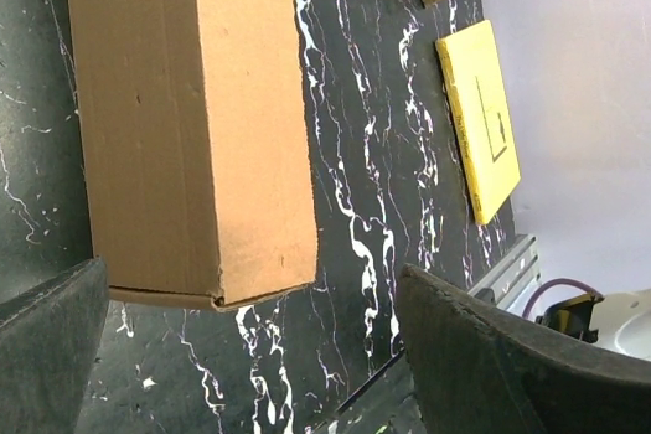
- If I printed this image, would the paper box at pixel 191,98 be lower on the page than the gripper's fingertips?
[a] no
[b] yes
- [a]
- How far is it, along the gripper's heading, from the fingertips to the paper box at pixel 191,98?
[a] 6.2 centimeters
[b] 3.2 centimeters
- [a]
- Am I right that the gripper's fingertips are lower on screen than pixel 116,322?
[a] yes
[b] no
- [b]
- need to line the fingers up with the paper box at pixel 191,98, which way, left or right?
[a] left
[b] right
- [a]
